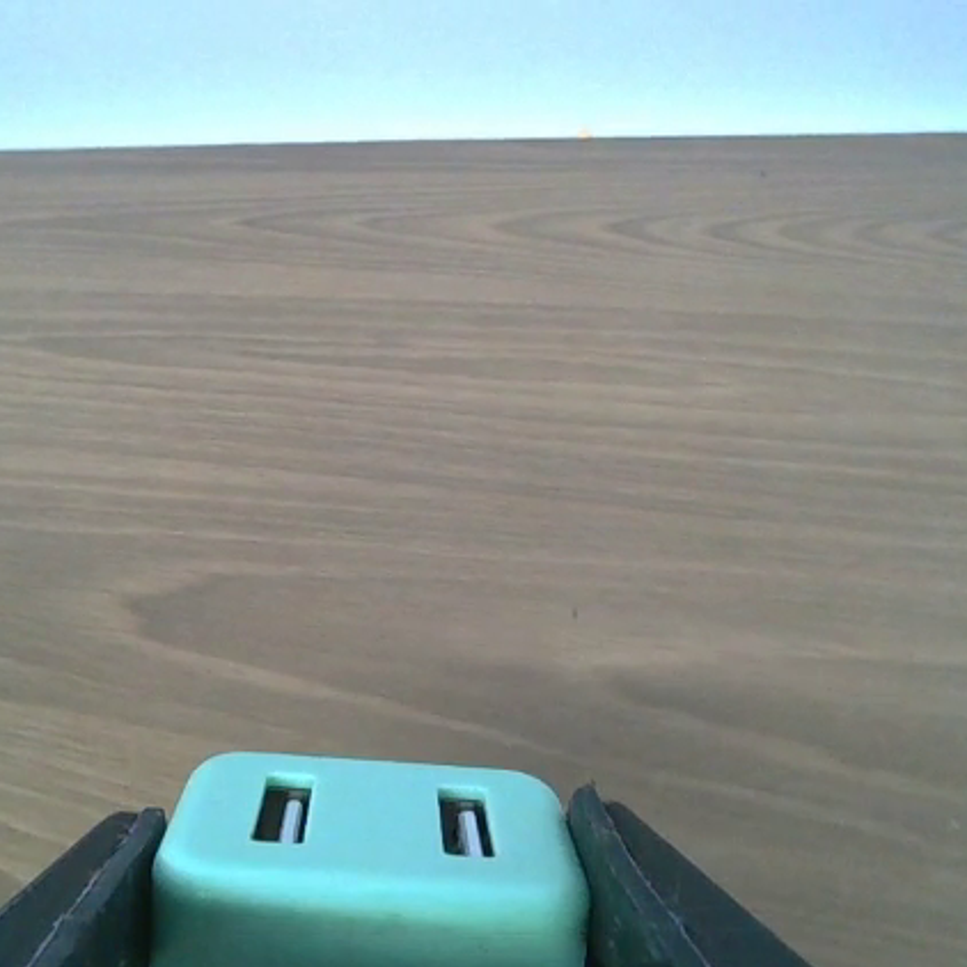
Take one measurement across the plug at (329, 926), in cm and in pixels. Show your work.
Physical size ~ 3.8 cm
Edge pixels: (154, 926), (585, 926)
Size in the image = 585 - 154 = 431 px
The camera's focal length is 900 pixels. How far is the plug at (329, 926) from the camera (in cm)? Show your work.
Distance from the camera = focal length * physical size / size in the image = 900 * 3.8 / 431 = 7.9 cm
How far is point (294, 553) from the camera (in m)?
0.22
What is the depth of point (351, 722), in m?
0.18
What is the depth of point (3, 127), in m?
0.41
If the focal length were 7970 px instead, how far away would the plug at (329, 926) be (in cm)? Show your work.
Distance from the camera = focal length * physical size / size in the image = 7970 * 3.8 / 431 = 70.3 cm
